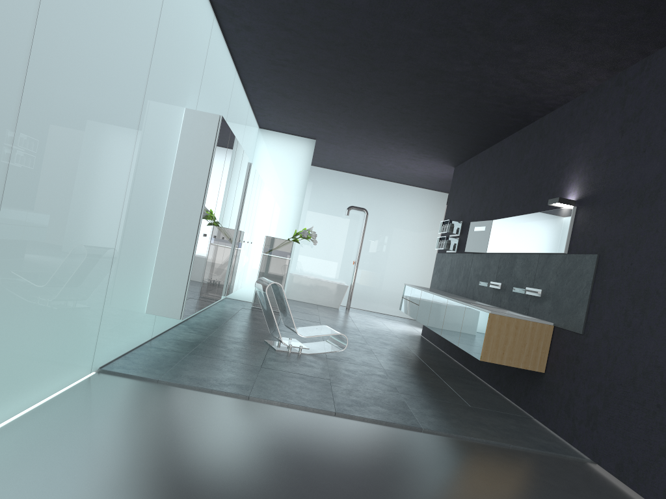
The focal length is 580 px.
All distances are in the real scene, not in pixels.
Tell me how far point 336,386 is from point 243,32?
4333 mm

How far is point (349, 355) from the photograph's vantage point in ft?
27.0

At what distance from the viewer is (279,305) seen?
786 centimetres

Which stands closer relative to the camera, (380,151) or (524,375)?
(524,375)

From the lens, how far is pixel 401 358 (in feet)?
29.2

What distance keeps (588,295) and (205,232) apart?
4075mm

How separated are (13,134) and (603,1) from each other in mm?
4440

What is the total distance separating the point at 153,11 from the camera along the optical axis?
455 centimetres

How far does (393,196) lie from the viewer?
54.3 ft

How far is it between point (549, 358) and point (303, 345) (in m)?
3.11

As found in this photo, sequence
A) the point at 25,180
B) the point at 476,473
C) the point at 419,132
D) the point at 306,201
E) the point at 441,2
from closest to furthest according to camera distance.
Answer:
the point at 25,180
the point at 476,473
the point at 441,2
the point at 419,132
the point at 306,201

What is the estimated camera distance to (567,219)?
254 inches

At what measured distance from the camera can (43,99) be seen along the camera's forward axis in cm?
313

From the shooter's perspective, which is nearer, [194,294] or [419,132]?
[194,294]

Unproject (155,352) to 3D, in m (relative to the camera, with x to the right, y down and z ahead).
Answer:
(-1.84, 0.94, 5.98)

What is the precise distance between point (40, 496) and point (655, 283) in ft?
14.9

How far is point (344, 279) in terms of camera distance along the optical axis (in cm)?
1654

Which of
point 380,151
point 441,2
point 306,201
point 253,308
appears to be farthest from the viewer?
point 306,201

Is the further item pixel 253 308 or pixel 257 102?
pixel 253 308

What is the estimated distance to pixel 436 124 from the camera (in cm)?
943

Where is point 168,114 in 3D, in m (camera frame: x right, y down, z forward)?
(-1.58, -1.42, 5.51)

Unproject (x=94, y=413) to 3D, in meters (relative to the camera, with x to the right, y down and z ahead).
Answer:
(-1.61, 1.02, 3.89)

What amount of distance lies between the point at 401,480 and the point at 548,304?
3561 millimetres
